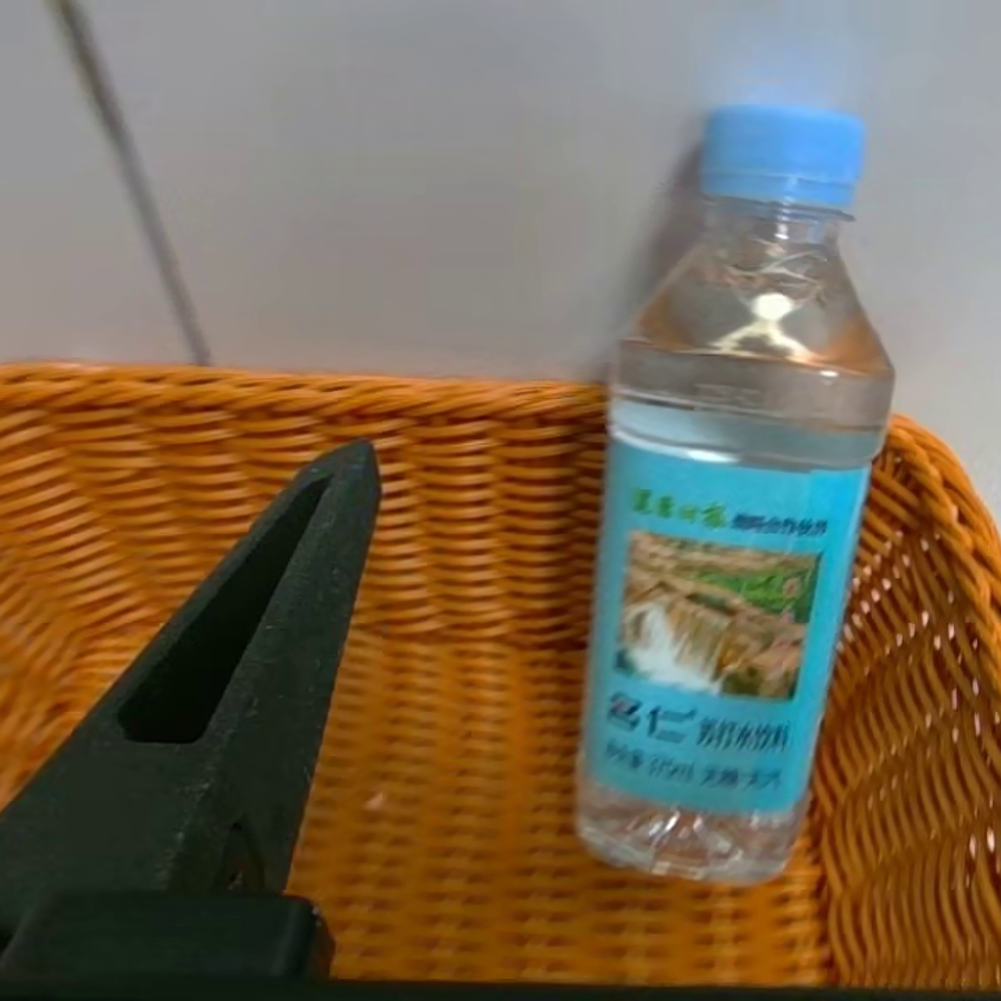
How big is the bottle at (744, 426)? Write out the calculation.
Physical span ≈ 17.1 cm
Edge pixels: (670, 874), (798, 109)
Apparent span = √((798 − 670)² + (874 − 109)²) = 776 px
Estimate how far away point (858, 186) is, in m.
0.212
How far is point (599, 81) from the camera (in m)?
0.191
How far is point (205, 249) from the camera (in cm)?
22.1
